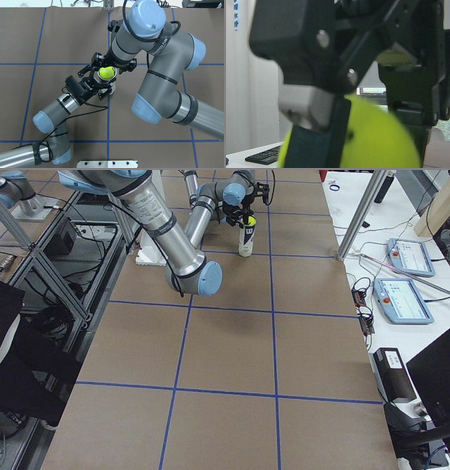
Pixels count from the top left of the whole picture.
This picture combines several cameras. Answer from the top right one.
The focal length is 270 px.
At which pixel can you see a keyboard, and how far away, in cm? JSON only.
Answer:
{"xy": [264, 155], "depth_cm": 131.9}

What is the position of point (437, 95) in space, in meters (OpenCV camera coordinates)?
(0.059, 0.007, 0.168)

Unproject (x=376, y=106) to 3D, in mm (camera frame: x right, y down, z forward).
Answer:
(19, 11, 134)

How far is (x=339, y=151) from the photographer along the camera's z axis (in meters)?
0.098

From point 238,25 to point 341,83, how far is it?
2552mm

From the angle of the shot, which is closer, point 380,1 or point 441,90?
point 380,1

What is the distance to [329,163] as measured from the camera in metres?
0.095

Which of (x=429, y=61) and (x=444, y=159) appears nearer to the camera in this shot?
(x=429, y=61)

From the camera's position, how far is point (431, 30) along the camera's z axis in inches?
5.92

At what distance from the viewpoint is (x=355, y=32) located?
11.1cm

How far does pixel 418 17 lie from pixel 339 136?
86mm

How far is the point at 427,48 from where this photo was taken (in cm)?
15.4

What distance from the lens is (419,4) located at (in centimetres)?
14.9

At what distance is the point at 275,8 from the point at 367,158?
71 millimetres

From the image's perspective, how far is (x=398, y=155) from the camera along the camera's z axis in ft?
0.417

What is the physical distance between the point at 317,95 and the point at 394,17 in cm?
4.8

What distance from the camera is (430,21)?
15.0 cm

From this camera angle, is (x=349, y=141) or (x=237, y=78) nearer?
(x=349, y=141)
